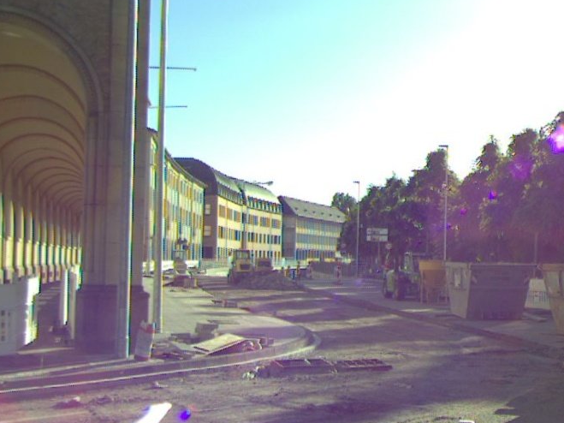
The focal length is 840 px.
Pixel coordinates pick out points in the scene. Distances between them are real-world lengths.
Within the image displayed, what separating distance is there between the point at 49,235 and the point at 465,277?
2834 cm

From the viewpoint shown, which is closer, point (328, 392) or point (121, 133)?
point (328, 392)

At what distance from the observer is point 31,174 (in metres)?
36.9

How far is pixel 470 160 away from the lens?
63.1m

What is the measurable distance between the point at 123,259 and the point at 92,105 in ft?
7.34

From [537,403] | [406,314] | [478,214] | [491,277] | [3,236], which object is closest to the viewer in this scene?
[537,403]

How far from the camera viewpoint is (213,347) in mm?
14481

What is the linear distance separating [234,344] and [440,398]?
227 inches

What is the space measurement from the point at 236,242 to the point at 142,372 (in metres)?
50.6

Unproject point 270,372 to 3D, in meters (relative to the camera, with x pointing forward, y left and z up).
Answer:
(11.90, 0.13, -2.18)

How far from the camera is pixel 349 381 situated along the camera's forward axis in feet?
36.3

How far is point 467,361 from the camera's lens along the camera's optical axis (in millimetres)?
13102

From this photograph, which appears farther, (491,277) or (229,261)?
(229,261)

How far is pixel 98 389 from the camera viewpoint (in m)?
10.00

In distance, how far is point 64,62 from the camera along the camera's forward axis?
43.5ft

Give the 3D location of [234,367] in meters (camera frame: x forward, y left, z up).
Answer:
(12.76, 0.68, -2.26)

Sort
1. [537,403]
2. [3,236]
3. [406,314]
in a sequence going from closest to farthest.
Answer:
[537,403] < [406,314] < [3,236]

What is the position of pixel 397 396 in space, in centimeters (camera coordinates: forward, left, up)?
(956, -134, -206)

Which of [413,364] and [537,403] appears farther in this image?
[413,364]

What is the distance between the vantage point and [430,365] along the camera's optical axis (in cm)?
1272

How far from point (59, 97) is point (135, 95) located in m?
6.53

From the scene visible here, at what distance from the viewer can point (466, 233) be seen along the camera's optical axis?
225 feet

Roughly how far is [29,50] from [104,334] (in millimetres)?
5718
